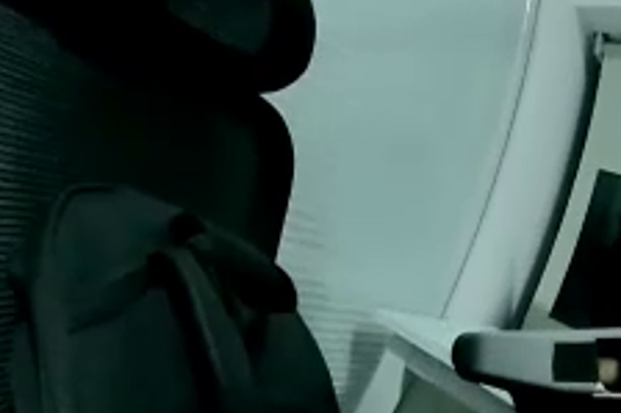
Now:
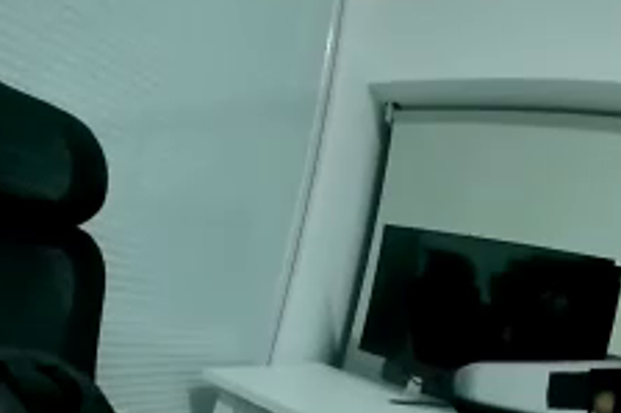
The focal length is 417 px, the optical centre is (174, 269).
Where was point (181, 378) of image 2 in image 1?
[348, 317]
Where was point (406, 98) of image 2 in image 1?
[617, 29]
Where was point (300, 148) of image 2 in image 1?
[505, 67]
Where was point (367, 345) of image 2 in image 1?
[556, 310]
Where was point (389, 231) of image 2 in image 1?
[602, 178]
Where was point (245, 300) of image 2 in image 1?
[428, 238]
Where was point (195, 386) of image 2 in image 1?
[362, 329]
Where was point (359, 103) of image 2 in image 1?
[567, 29]
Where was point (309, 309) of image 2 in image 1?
[491, 264]
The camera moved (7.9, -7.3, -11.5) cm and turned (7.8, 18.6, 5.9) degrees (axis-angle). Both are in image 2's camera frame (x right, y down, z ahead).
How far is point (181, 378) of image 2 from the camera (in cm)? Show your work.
Same point in image 1: (348, 317)
Lens distortion: too large to triangulate
Depth ≈ 103.5 cm
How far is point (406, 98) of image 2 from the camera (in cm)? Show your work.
Same point in image 1: (617, 29)
Lens distortion: too large to triangulate
Depth ≈ 150.3 cm
